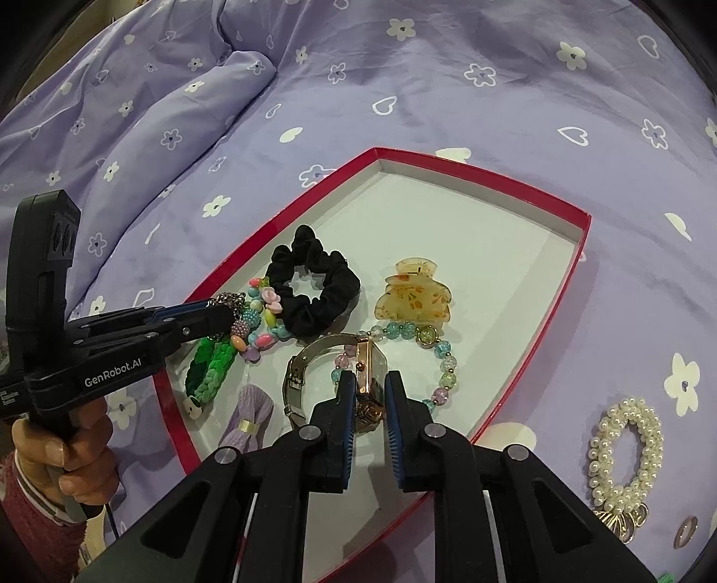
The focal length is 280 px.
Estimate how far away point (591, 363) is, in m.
0.11
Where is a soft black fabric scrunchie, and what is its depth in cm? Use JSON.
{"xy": [304, 316], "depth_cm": 16.4}
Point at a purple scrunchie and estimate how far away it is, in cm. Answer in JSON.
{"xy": [255, 406], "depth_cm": 13.8}
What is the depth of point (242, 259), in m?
0.21
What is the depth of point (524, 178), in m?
0.20
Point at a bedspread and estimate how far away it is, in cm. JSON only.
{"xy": [197, 116], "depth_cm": 38.0}
